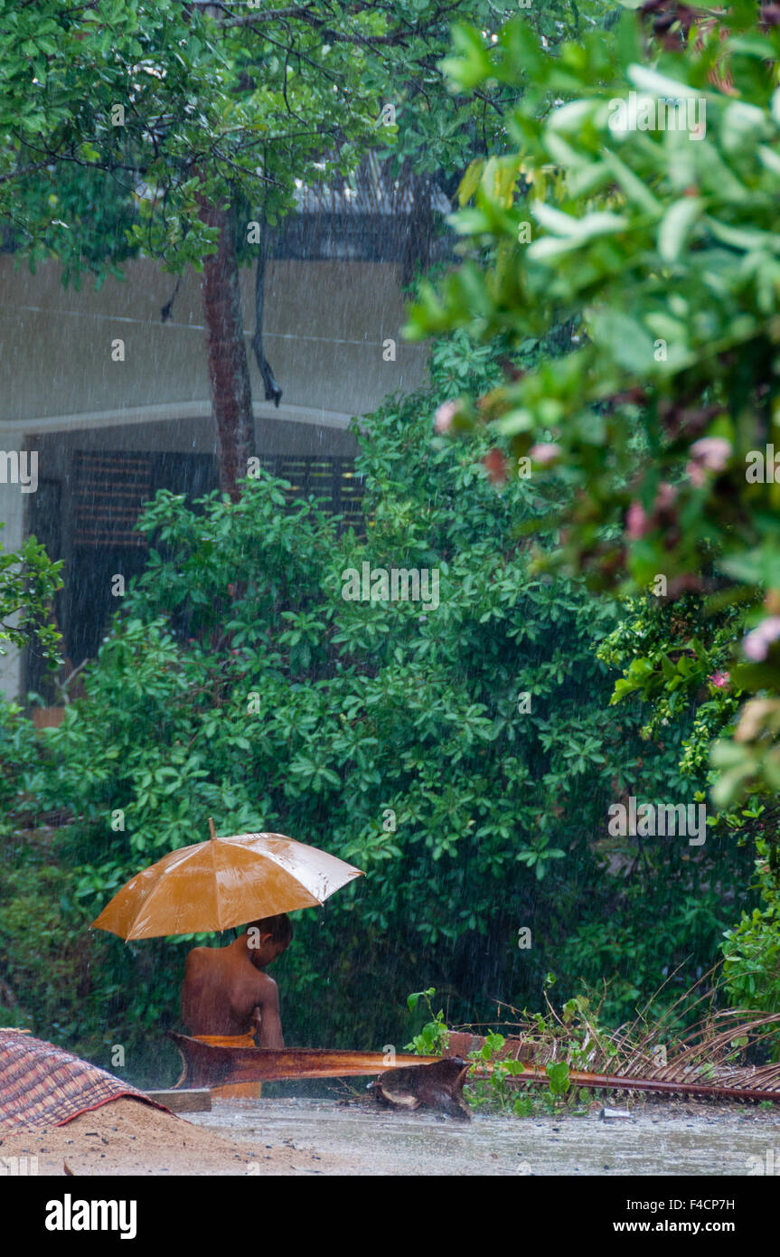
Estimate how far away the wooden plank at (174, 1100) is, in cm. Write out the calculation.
Opposite edges: (149, 1098), (211, 1093)
True span: about 27.5 cm
Apparent span = sqrt((211 - 149)^2 + (1098 - 1093)^2) = 62 px
Focal length: about 2410 px
Depth = focal length * true span / apparent span = 2410 * 27.5 / 62 = 1069.0 cm
